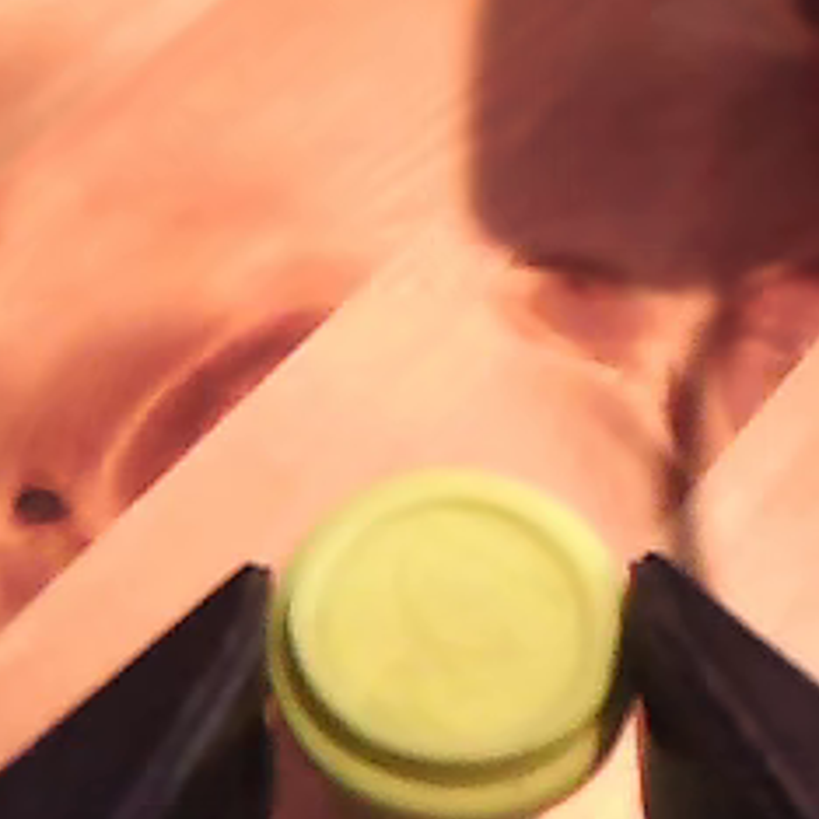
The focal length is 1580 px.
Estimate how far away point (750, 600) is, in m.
0.178
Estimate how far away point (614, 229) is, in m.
0.206
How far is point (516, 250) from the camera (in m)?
0.203
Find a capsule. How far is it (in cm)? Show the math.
Position in the image: (449, 638)
Opposite edges: (305, 537), (584, 782)
Size in the image = sqrt((584 - 305)^2 + (782 - 537)^2) = 371 px
Actual size: about 2.8 cm
Distance from the camera = focal length * actual size / size in the image = 1580 * 2.8 / 371 = 11.9 cm
